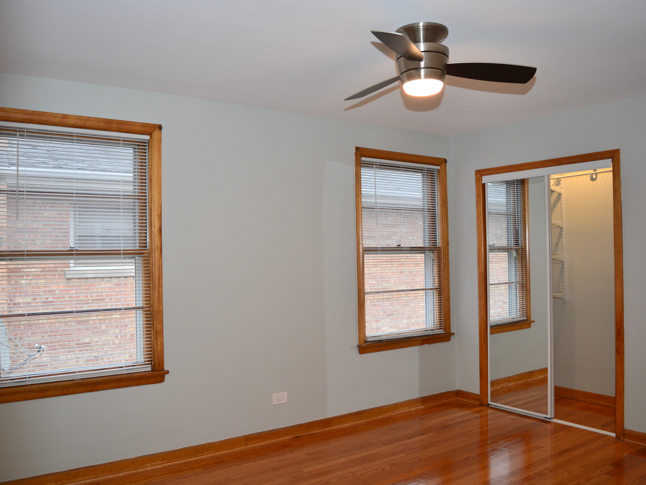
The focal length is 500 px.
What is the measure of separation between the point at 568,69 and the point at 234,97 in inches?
91.6

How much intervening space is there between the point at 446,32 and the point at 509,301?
2870 millimetres

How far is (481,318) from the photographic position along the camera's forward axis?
494 centimetres

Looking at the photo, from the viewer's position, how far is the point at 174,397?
11.9 feet

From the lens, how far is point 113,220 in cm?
353

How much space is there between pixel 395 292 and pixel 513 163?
5.37ft

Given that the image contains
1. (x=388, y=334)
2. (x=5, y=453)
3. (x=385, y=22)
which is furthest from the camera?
(x=388, y=334)

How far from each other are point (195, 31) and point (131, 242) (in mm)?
1588

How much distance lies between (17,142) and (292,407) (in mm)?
2768

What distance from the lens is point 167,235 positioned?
11.9 feet

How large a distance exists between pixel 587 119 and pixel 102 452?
14.6ft

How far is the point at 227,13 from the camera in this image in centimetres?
249

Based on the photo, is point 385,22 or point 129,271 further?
point 129,271

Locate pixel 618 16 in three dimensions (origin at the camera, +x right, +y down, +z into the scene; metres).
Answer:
(1.49, -1.14, 2.55)

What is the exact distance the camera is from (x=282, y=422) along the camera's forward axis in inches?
161

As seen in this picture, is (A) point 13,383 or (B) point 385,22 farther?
(A) point 13,383

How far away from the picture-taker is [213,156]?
12.6ft

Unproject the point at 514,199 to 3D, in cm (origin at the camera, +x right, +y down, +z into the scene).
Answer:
(179, -40, 471)

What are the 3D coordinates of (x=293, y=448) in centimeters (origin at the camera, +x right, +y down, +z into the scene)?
(-23, 158, 388)

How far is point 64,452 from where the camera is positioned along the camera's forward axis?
128 inches

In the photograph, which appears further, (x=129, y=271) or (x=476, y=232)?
(x=476, y=232)

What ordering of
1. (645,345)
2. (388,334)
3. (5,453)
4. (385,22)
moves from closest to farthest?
(385,22)
(5,453)
(645,345)
(388,334)

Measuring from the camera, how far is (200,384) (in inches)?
146
